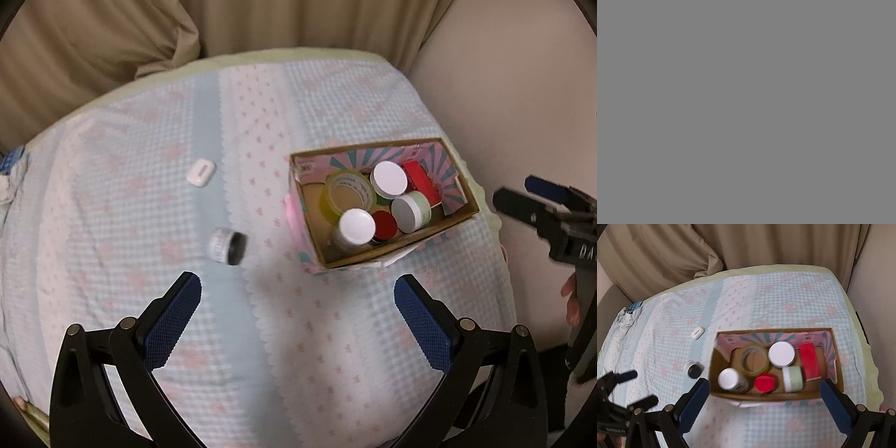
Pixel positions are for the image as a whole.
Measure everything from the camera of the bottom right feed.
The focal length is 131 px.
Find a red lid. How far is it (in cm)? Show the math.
Location: (764, 382)
Endpoints: (754, 383), (776, 383)
Span in the image = 776 − 754 = 22 px
Actual span ≈ 5.6 cm
Depth = focal length × actual span ÷ span in the image = 131 × 5.6 ÷ 22 = 33.3 cm
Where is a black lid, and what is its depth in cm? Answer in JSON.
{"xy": [693, 369], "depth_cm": 37.2}
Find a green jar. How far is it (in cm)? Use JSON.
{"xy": [794, 378], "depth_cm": 28.5}
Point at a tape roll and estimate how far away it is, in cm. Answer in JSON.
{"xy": [752, 360], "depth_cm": 38.9}
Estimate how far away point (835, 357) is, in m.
0.264
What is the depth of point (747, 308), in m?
0.494
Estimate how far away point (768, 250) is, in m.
0.593
